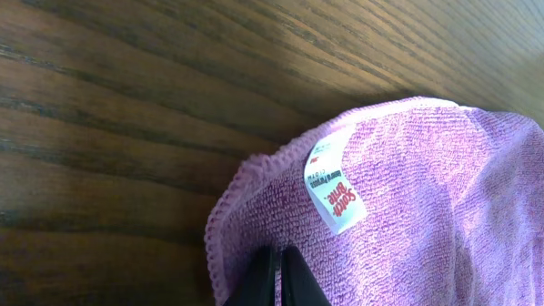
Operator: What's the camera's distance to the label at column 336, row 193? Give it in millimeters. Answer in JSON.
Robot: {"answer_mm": 110}
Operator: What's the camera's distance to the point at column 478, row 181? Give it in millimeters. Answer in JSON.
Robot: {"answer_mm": 170}
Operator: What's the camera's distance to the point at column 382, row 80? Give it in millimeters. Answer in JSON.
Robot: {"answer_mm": 133}
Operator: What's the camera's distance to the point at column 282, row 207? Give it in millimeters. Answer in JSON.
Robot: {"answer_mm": 99}
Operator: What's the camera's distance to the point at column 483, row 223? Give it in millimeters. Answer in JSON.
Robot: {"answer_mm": 177}
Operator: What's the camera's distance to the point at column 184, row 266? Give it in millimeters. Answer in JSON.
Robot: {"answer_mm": 83}
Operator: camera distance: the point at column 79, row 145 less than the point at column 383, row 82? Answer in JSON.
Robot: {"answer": true}
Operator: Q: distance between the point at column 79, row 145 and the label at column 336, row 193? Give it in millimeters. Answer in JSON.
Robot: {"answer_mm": 82}
